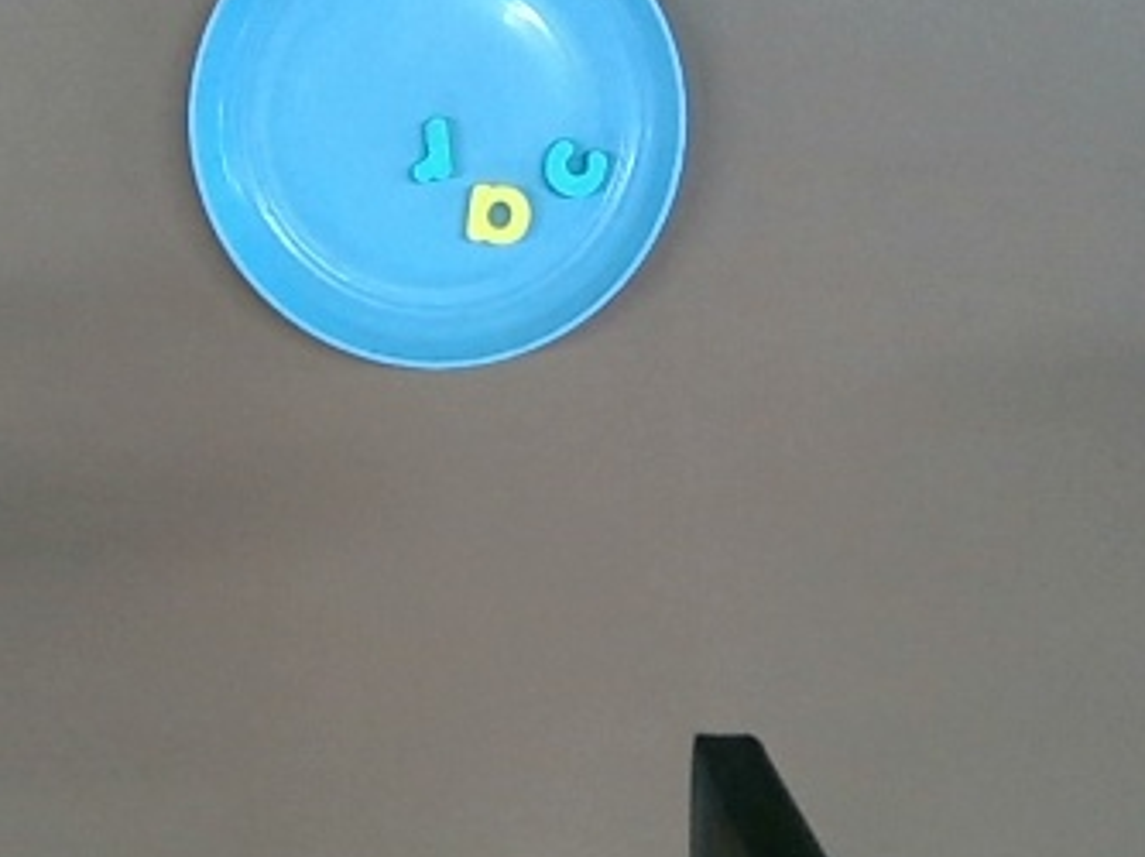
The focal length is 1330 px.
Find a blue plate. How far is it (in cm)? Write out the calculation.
Position in the image: (437, 90)
Opposite edges: (217, 230), (655, 10)
Span in the image = √((655 - 217)² + (230 - 10)²) = 490 px
Physical span ≈ 19.6 cm
Depth = focal length · physical span / span in the image = 1330 · 19.6 / 490 = 53.2 cm
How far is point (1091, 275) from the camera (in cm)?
55.3
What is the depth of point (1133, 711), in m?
0.585
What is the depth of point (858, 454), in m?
0.569
